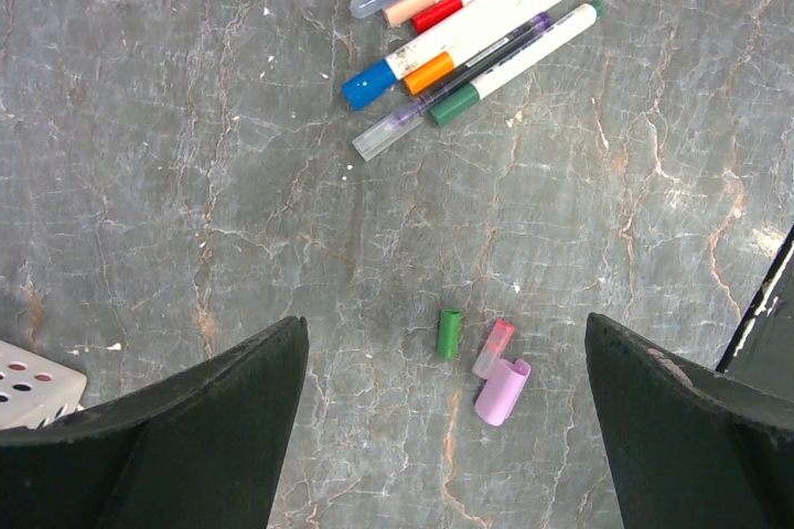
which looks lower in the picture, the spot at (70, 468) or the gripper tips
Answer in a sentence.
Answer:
The spot at (70, 468) is lower in the picture.
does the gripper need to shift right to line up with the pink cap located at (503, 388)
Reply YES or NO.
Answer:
YES
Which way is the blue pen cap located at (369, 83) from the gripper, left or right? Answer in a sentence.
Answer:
The blue pen cap located at (369, 83) lies to the gripper's left.
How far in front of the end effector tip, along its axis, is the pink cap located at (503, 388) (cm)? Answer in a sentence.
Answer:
Projected onto the approach axis, the distance from the fingertips to the pink cap located at (503, 388) comes to 5.3 cm.
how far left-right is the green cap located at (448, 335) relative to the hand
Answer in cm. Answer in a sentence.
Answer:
The off-center distance of the green cap located at (448, 335) from the gripper centerline is 0.1 cm right.
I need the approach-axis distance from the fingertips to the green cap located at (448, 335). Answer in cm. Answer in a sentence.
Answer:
To be level with the green cap located at (448, 335), the gripper must still advance 8.0 cm.
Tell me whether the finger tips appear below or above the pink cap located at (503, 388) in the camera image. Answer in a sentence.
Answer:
In the camera image, the finger tips are above the pink cap located at (503, 388).
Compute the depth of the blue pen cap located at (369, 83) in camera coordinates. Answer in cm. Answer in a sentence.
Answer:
From the lens, the blue pen cap located at (369, 83) is about 27.3 cm away.
